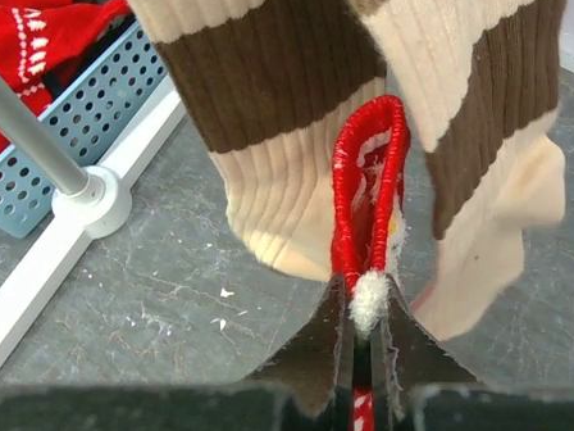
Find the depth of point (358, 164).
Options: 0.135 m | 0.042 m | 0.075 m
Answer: 0.135 m
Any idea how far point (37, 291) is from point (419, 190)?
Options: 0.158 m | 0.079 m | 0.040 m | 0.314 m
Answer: 0.314 m
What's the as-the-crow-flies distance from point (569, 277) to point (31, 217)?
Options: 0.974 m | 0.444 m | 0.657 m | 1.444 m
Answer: 0.444 m
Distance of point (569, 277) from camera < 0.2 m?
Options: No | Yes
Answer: No
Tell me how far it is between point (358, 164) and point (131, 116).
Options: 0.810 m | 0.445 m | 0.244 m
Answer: 0.445 m
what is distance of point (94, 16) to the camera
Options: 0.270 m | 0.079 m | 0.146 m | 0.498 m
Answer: 0.498 m
